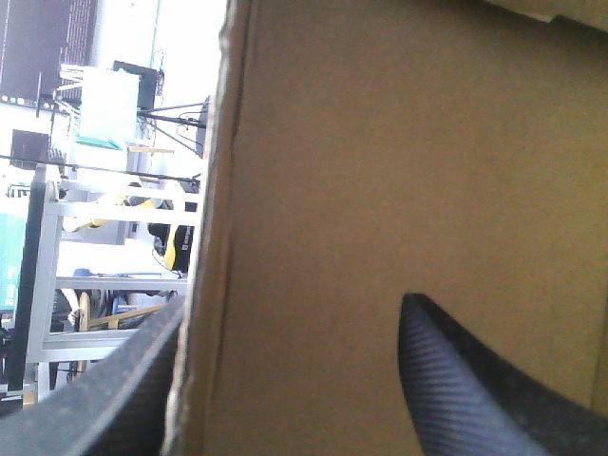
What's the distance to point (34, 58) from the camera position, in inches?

155.1

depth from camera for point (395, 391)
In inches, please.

6.1

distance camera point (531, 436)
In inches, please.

2.4

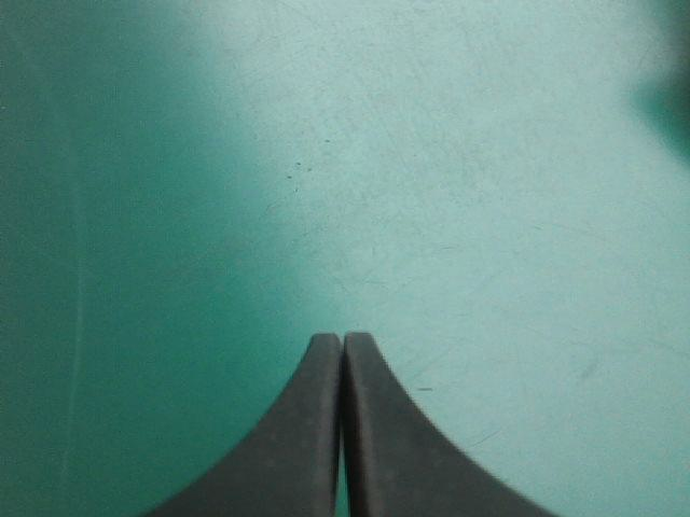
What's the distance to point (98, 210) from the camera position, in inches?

15.7

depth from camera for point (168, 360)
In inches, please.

13.6

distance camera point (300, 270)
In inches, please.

14.3

